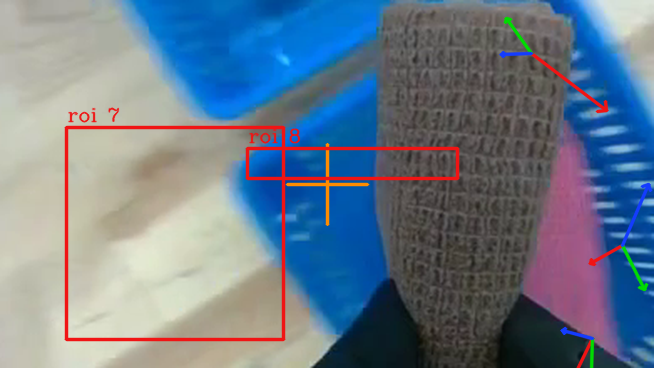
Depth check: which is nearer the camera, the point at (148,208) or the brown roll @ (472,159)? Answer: brown roll @ (472,159)
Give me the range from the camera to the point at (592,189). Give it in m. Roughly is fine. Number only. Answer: 0.17
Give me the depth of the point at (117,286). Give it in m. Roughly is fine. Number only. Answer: 0.22
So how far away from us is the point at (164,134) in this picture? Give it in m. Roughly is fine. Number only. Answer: 0.22
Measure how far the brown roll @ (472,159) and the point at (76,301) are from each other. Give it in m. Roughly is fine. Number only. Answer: 0.19
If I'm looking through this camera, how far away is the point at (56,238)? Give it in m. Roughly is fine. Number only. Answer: 0.22
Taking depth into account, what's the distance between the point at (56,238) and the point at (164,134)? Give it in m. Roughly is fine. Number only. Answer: 0.06
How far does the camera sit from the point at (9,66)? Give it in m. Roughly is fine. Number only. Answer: 0.22
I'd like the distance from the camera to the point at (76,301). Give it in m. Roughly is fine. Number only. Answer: 0.22
